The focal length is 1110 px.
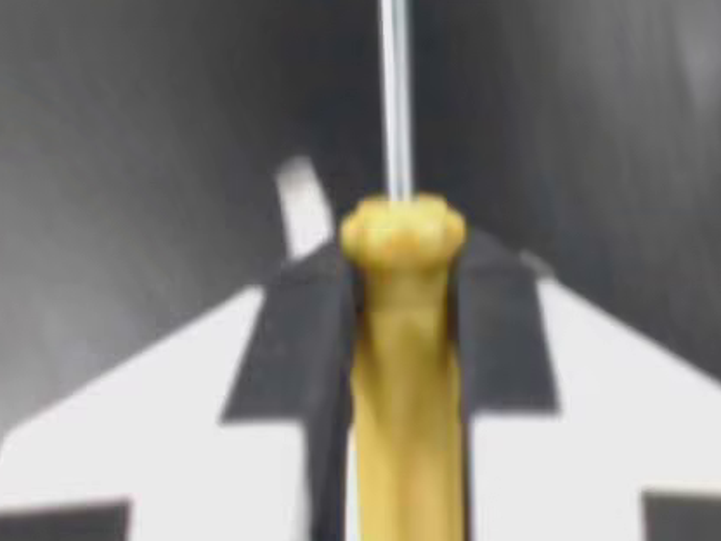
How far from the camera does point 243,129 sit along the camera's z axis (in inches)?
11.48

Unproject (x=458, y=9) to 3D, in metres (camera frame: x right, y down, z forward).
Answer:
(0.026, -0.070, 0.295)

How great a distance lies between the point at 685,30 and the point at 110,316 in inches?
6.51

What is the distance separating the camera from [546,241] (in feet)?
0.89

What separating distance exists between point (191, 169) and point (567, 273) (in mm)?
101

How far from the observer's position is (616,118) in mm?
280

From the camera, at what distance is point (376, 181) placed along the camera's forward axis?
0.926ft

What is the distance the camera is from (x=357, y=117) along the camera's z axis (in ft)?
0.95

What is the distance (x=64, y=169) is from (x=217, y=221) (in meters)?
0.04

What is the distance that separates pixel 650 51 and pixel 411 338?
196mm

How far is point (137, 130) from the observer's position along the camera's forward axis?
0.29m

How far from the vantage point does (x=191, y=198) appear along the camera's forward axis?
0.942 ft

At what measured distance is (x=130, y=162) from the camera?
293mm

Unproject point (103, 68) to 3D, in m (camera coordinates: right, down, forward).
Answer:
(-0.070, -0.055, 0.303)
